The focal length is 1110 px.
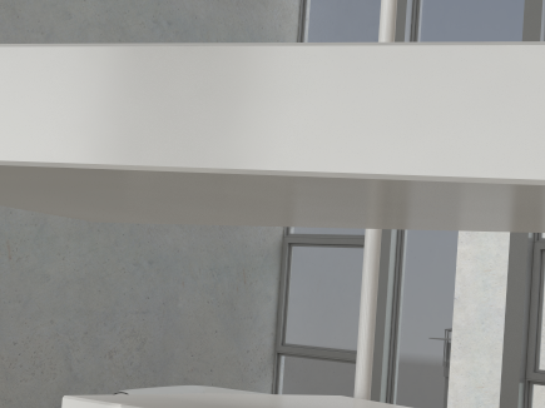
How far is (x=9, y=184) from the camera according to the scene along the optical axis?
0.62 metres

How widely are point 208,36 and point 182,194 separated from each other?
6722mm

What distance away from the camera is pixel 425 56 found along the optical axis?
489 mm

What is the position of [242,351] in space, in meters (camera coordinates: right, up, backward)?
(-0.20, -1.00, -7.51)

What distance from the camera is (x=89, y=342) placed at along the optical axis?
6.39 m

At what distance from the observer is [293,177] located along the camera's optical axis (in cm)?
50

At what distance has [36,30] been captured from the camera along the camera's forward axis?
6085 mm

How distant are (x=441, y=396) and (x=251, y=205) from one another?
6573 millimetres

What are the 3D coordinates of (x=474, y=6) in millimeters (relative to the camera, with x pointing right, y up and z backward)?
(1252, 1236, -7234)

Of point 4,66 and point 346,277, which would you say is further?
point 346,277

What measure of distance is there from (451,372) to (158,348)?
1.82 meters

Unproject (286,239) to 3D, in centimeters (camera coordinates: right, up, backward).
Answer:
(9, -25, -785)

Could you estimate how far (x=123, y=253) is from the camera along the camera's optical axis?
6613 millimetres

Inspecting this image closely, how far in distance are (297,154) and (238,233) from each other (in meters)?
6.99

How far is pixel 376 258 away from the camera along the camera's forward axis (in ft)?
3.72

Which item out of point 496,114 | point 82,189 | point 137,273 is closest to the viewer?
point 496,114

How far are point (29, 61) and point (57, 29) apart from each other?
5851 mm

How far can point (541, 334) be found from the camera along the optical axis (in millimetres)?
6696

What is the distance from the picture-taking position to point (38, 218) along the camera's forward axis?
6.09 m

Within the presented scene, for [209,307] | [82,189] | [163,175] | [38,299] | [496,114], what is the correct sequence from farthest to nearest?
[209,307]
[38,299]
[82,189]
[163,175]
[496,114]

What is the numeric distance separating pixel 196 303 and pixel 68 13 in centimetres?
205

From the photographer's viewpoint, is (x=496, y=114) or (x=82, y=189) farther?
(x=82, y=189)
